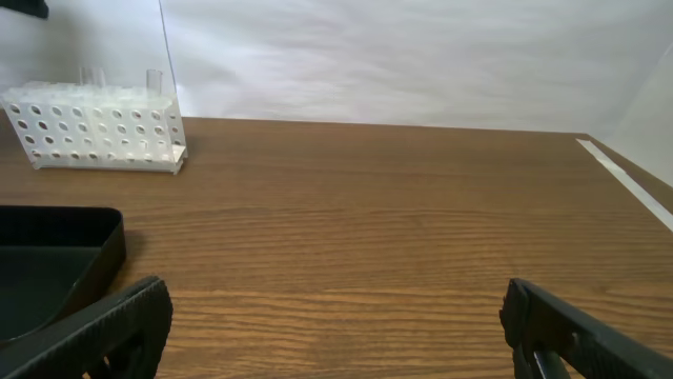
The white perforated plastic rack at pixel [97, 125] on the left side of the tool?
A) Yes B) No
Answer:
A
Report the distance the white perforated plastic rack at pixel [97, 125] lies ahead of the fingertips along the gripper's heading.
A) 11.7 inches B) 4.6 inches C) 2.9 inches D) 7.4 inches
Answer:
A
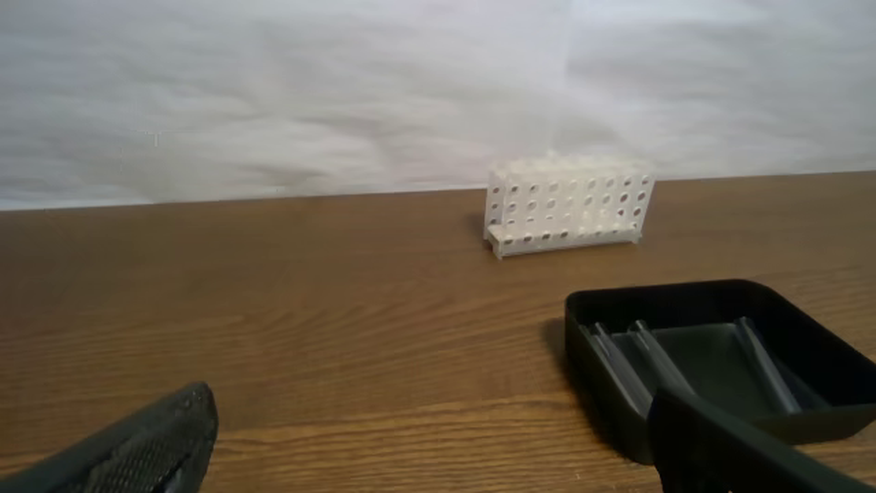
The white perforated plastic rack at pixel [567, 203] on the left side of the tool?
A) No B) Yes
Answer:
A
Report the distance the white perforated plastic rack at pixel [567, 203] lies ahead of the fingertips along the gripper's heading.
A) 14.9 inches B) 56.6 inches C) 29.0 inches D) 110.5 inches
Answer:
A
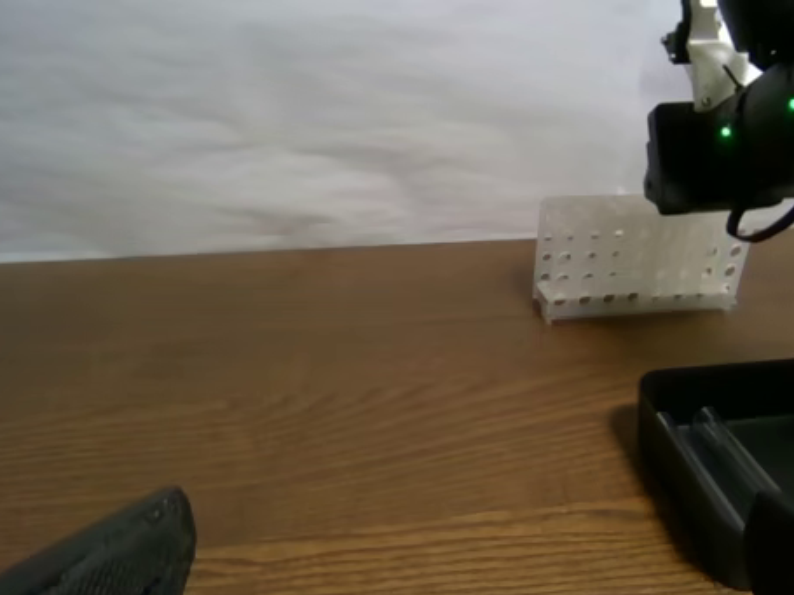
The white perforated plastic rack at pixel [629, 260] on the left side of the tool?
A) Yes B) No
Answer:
B
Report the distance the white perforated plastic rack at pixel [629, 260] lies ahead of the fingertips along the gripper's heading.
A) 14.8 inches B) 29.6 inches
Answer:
A
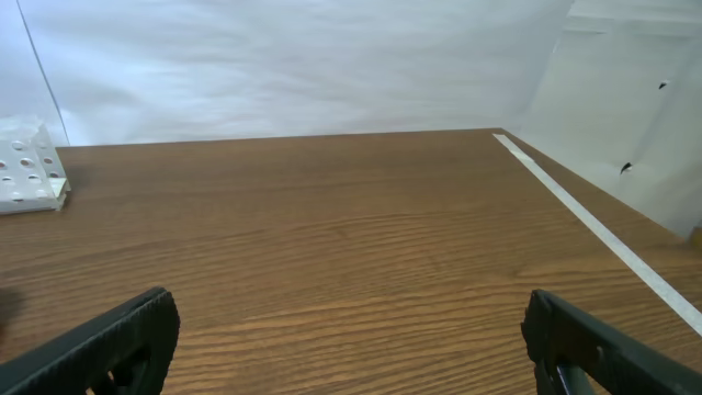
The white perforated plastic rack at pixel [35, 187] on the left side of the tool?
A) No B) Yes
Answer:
B
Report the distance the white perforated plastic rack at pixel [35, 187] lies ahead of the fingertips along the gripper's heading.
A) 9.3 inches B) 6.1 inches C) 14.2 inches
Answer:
A
